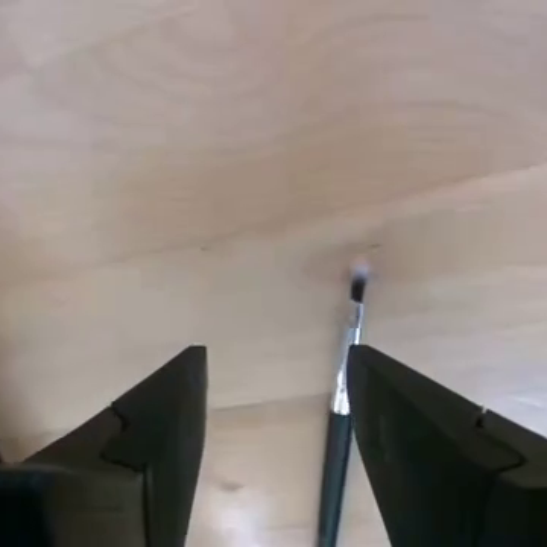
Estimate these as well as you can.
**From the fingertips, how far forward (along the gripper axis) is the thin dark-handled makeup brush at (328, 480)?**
2cm ahead.

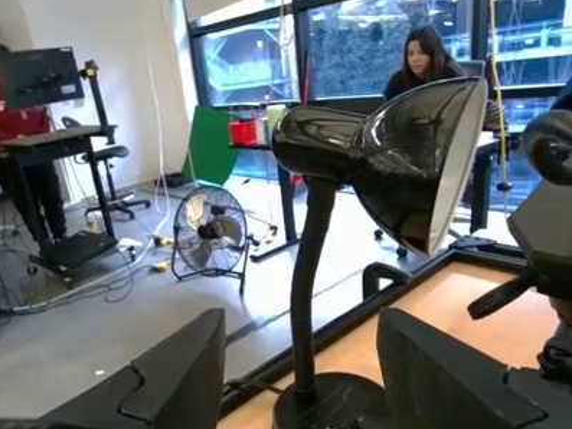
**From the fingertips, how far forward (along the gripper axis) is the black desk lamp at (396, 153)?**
24cm ahead.

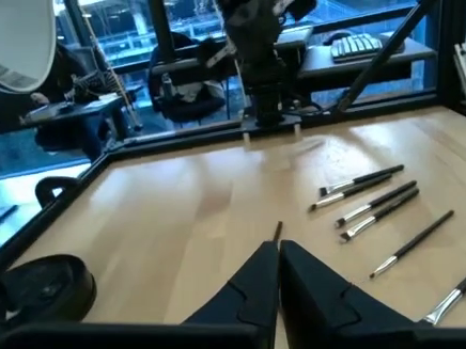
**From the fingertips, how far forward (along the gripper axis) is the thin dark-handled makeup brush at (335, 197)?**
32cm ahead.

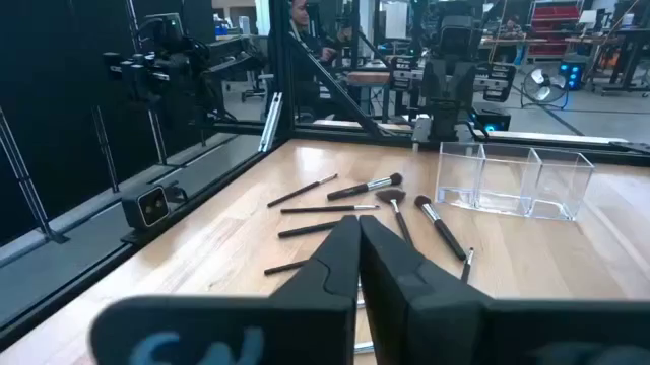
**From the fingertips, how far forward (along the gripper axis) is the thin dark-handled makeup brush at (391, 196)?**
37cm ahead.

